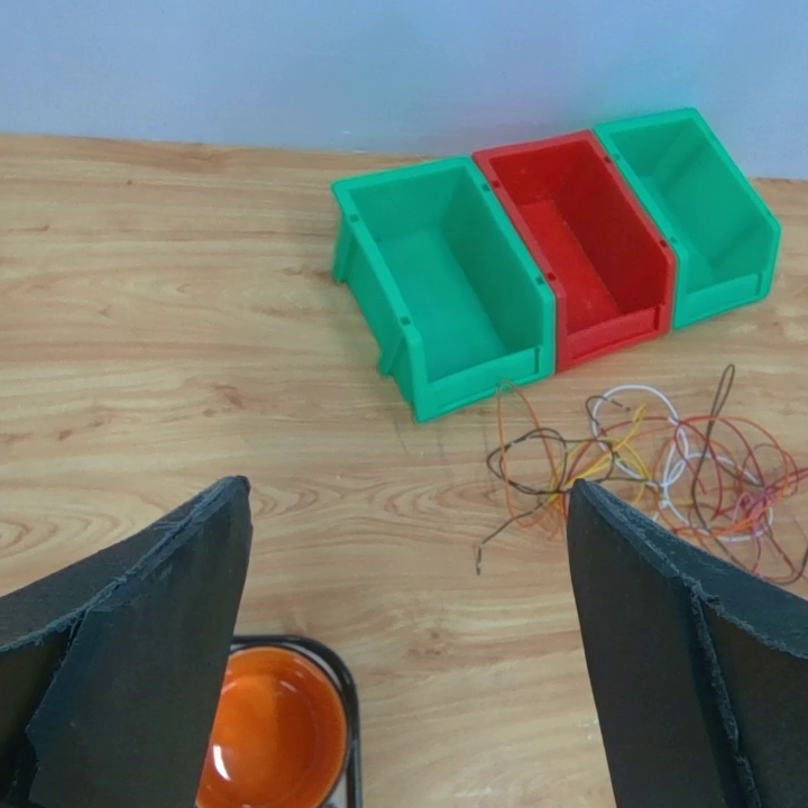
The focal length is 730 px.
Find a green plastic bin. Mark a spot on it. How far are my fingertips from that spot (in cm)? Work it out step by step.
Where the fingertips would meet: pixel (408, 503), depth ≈ 14.9 cm
Green plastic bin: pixel (433, 265), depth ≈ 61.5 cm
Forward = object depth - fingertip depth = 61.5 - 14.9 = 46.6 cm
Right of the fingertips ≈ 1.9 cm
Down from the fingertips ≈ -14.1 cm
Total distance = √(forward² + right² + down²) = √(46.6² + 1.9² + (-14.1)²) = 48.7 cm
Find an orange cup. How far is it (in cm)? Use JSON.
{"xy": [279, 725], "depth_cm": 42.8}
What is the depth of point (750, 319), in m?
0.678
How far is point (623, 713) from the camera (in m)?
0.110
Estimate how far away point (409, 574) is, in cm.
50.3
